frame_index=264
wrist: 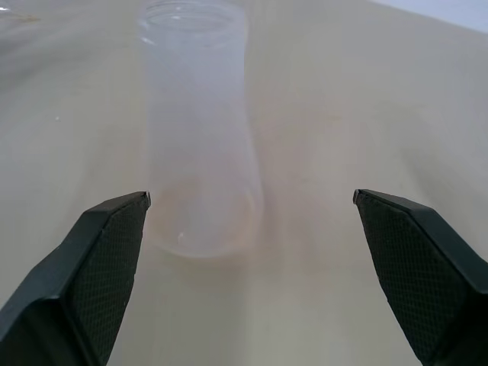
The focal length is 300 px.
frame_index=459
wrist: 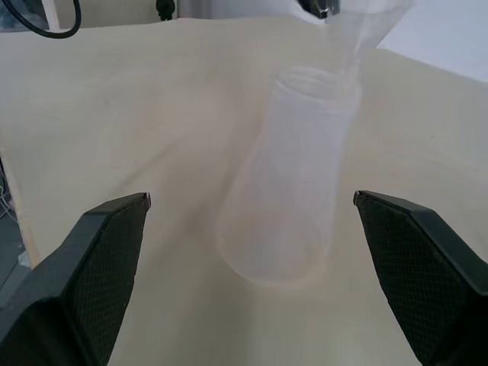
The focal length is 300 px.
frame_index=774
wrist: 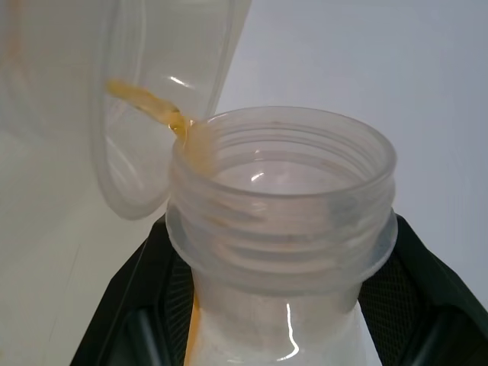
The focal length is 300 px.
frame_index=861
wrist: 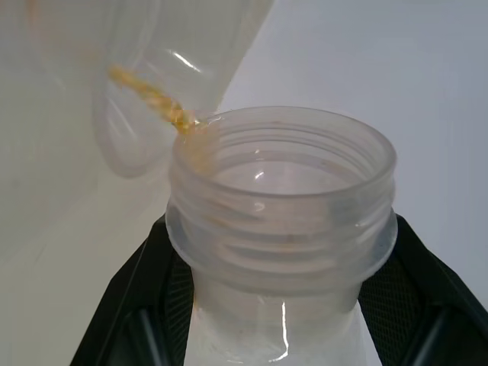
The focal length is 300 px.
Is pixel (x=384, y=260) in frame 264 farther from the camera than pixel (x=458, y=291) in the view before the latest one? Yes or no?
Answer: yes
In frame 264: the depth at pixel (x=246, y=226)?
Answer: ~18.2 cm
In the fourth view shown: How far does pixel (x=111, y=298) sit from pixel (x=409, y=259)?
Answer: ~6.5 cm
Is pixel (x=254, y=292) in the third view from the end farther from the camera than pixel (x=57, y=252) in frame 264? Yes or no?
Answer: yes
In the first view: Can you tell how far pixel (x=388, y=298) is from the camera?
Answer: ~8.0 cm
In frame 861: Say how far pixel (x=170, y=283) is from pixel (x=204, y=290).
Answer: ~1.3 cm
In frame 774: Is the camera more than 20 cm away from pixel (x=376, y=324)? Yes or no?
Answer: no
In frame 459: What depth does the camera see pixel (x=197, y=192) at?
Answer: ~22.7 cm
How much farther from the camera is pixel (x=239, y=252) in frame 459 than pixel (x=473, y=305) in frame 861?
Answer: 12.5 cm
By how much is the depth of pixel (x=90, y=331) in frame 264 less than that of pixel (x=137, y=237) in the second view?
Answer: 3.0 cm
